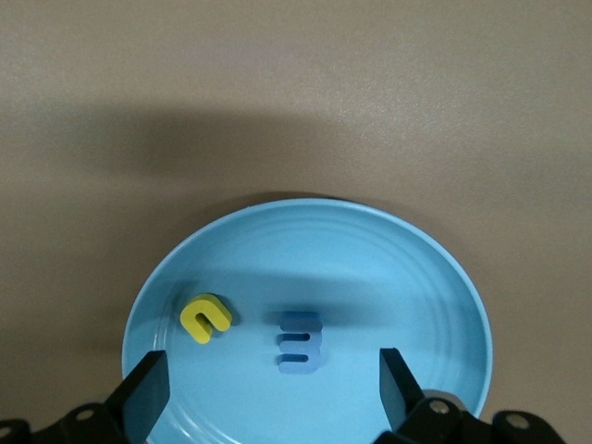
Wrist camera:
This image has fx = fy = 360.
[request] A robot computes the horizontal offset from the small yellow letter at (x=206, y=317) to the blue letter at (x=300, y=342) in image pixels, with x increasing rightward. Is that offset positive or negative?
[reply] Positive.
[request] Which way should the gripper move sideways to bump into the small yellow letter at (x=206, y=317), left or right, from the camera's view?
[reply] Left.
[request] If someone blew on the blue plate at (x=417, y=277) from the side facing away from the middle of the photo, which way would it drift in the image, right or left?
[reply] Left.
